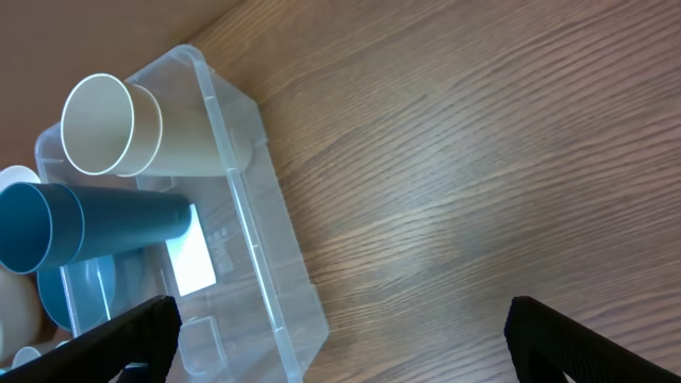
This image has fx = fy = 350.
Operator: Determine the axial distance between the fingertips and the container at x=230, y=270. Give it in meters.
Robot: about 0.327 m
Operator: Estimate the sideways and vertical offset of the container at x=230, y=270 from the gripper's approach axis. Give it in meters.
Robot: left: 0.155 m, down: 0.238 m
